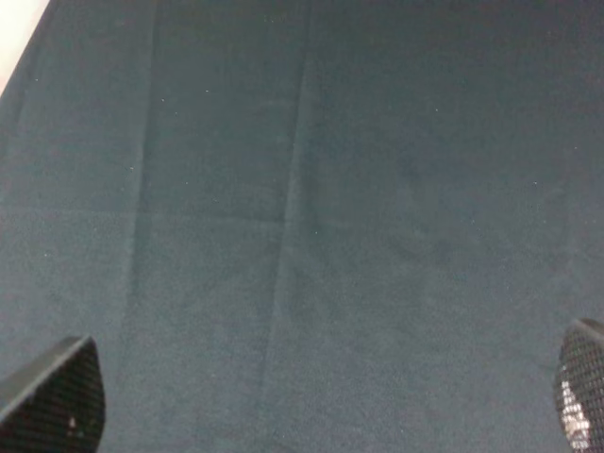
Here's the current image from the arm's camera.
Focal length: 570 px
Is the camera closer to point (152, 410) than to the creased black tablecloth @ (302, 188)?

yes

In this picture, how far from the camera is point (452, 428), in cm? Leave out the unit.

34

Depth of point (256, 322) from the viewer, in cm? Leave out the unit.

37

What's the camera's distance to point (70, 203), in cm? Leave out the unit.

41

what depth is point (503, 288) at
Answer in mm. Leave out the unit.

393

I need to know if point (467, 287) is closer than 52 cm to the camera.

yes

